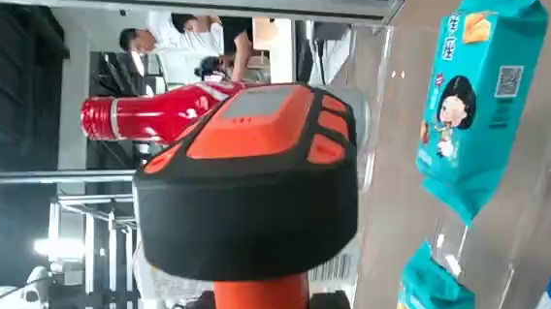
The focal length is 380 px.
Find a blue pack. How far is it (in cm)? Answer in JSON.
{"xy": [490, 42], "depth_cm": 17.5}
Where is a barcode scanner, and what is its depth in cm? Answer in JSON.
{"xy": [246, 205], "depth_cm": 7.6}
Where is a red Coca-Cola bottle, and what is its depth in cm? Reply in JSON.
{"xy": [157, 118], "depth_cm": 24.2}
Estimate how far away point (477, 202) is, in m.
0.212
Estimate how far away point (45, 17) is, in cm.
509.8
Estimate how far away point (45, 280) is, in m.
0.807
